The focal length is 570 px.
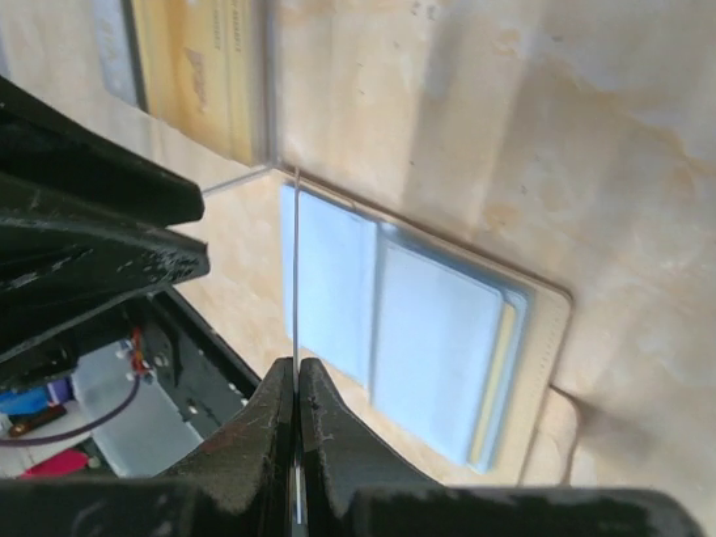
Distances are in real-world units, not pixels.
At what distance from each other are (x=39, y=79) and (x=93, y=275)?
472 mm

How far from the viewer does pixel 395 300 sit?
0.24 m

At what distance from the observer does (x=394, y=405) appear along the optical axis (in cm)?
27.0

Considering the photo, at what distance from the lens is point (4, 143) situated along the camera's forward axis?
0.486 ft

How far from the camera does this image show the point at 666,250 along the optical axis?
16.8cm

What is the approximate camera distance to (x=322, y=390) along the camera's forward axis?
4.48 inches

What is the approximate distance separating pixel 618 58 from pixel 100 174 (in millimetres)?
150

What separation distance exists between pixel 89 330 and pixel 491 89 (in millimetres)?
443

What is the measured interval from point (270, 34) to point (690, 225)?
0.19 metres

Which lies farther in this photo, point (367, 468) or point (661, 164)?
point (661, 164)

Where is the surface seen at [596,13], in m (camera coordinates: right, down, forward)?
(0.064, -0.069, 0.160)

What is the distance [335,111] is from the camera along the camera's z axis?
9.67 inches

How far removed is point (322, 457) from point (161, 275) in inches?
4.03

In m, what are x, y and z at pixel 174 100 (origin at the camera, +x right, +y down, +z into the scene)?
(-0.107, -0.097, 0.324)

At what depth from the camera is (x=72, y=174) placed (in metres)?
0.16

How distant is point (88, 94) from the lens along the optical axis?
44.5 cm

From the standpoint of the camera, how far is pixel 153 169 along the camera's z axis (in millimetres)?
172

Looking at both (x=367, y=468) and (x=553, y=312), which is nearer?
(x=367, y=468)

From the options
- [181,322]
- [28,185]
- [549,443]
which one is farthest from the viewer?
[181,322]

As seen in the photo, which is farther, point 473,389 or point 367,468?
point 473,389

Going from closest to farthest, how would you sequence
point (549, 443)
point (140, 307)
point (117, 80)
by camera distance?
point (549, 443) < point (117, 80) < point (140, 307)

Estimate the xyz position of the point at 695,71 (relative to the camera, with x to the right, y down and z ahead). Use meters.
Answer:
(0.084, -0.049, 0.148)

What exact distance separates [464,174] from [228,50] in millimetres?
146
